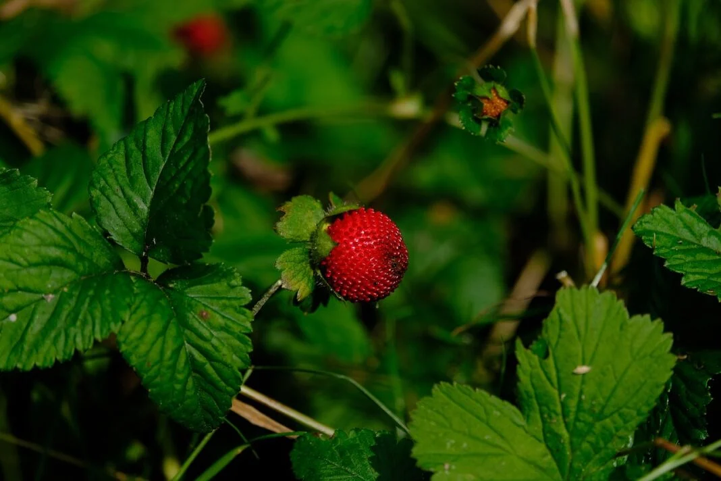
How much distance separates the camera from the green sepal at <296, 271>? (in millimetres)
Approx. 132 mm.

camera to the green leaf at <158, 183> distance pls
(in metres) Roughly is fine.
Approx. 0.13 m.

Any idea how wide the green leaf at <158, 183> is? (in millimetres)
Approx. 15 mm.

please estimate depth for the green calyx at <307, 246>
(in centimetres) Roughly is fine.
Approx. 13 cm.

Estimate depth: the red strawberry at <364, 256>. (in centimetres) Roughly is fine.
Approx. 13 cm.

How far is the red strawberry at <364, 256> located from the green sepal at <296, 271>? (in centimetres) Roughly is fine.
Approx. 1 cm.

